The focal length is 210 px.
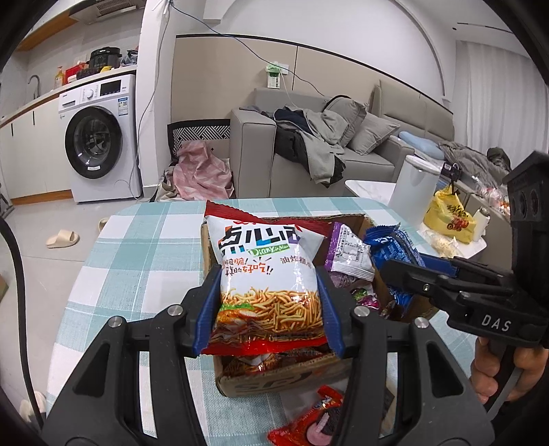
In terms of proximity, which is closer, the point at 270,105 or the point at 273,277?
the point at 273,277

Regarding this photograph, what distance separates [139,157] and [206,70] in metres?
1.105

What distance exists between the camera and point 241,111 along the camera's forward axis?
5.760ft

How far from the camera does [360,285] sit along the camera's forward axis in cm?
25.4

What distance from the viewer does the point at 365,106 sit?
1.681 meters

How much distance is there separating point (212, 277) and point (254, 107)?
2126 mm

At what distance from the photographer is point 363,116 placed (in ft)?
5.642

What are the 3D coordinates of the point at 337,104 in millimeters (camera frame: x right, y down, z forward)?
(663, -1080, 1774)

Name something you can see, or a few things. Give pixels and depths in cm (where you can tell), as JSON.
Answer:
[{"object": "cardboard box", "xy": [275, 381], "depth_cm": 12.6}, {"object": "red packet", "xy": [309, 422]}, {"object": "blue checked tablecloth", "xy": [137, 268], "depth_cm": 32.6}]

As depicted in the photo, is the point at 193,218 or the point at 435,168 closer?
the point at 193,218

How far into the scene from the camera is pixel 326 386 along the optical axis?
0.185 metres

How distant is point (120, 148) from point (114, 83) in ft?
1.733

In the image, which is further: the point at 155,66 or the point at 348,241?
the point at 155,66

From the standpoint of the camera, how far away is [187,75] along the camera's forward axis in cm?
167.2

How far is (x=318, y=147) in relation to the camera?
4.866 ft

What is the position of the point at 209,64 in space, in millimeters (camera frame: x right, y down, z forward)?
(-608, -1520, 1672)

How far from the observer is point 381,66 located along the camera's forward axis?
199.0 cm

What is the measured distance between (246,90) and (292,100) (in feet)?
1.601
